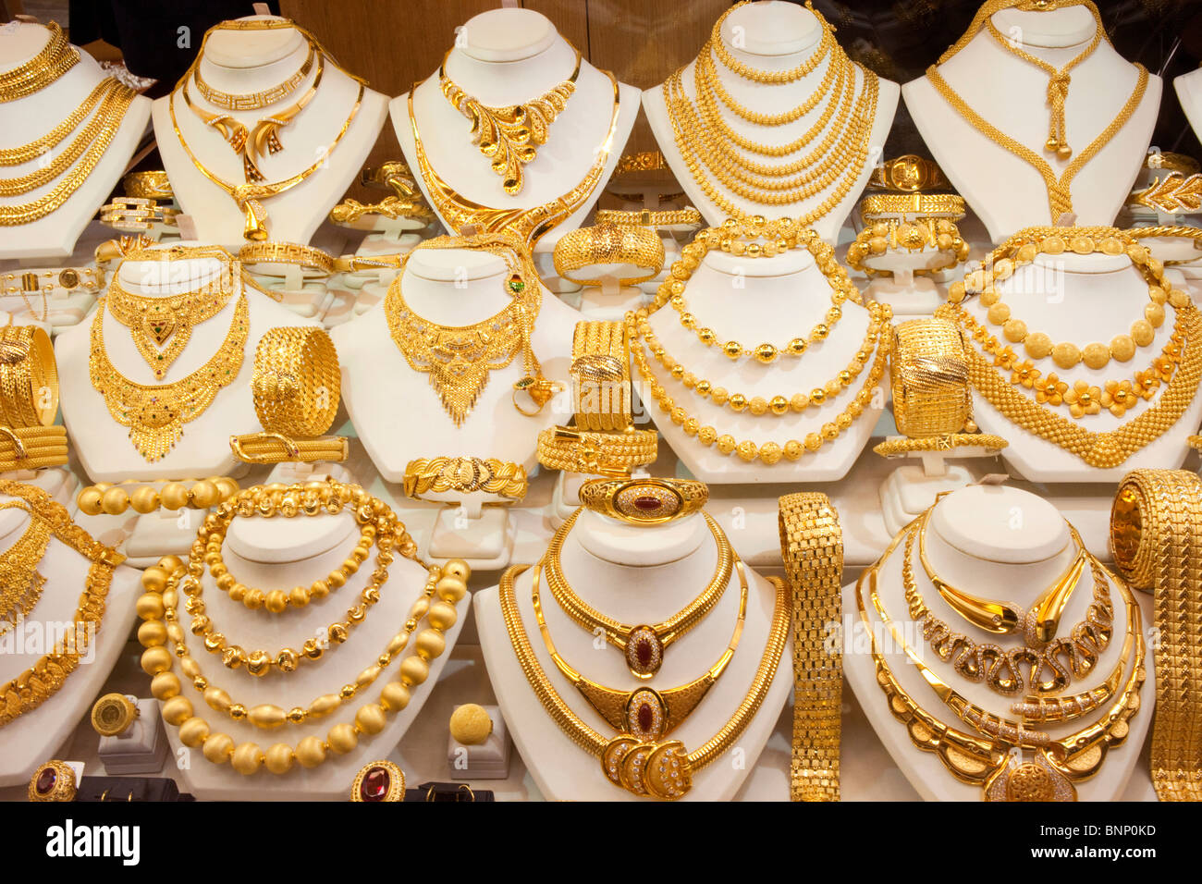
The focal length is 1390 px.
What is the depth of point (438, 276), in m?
1.132
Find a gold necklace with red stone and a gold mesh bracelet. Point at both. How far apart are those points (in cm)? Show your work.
Gold necklace with red stone: pixel (638, 635), depth ≈ 90.9 cm
Gold mesh bracelet: pixel (815, 641), depth ≈ 93.4 cm
Gap across the image ≈ 12.0 cm
Depth gap = 93.4 - 90.9 = 2.5 cm
Straight-line distance = √(gap across the image² + depth gap²) = √(12.0² + 2.5²) = 12.3 cm
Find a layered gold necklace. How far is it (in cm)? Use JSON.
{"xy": [509, 124], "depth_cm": 129.2}
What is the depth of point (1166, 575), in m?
0.930
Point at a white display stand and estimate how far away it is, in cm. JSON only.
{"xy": [994, 570], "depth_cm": 89.1}
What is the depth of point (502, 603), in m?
0.970
